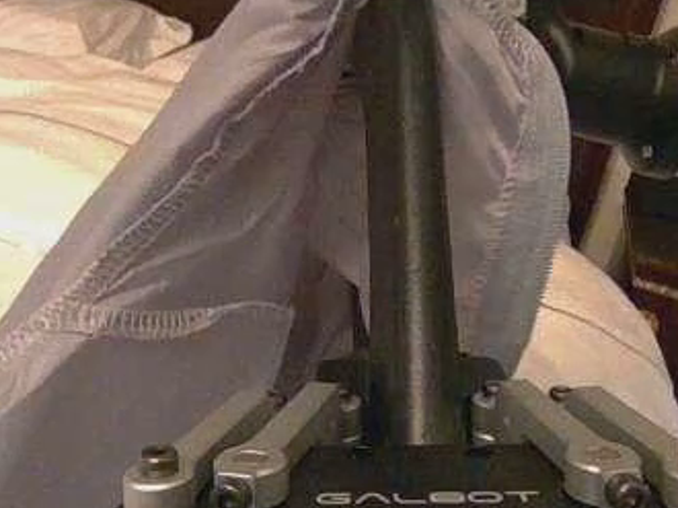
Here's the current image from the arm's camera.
- I want to know how far the surface at <62, 202> is from the camera. Report lengths in metres. Answer in a sentence.
- From the lens, the surface at <62, 202> is about 0.825 metres away.
- I want to know how far the surface at <537, 365> is from the camera. Report lengths in metres. Answer in a sentence.
- From the lens, the surface at <537, 365> is about 0.734 metres away.
- I want to know how far the surface at <52, 101> is from the camera. Report lengths in metres. Answer in a sentence.
- From the lens, the surface at <52, 101> is about 1.033 metres away.
- I want to know how far the surface at <11, 157> is from the camera. Report lengths in metres. Answer in a sentence.
- From the lens, the surface at <11, 157> is about 0.879 metres away.
- I want to know how far the surface at <613, 229> is from the camera. Report lengths in metres. Answer in a sentence.
- From the lens, the surface at <613, 229> is about 1.721 metres away.
- I want to know how far the surface at <64, 87> is from the camera. Report lengths in metres. Answer in a sentence.
- From the lens, the surface at <64, 87> is about 1.072 metres away.
- Give me the depth of the surface at <631, 249>. Report lengths in metres. Answer in a sentence.
- The camera's distance to the surface at <631, 249> comes out to 1.315 metres.
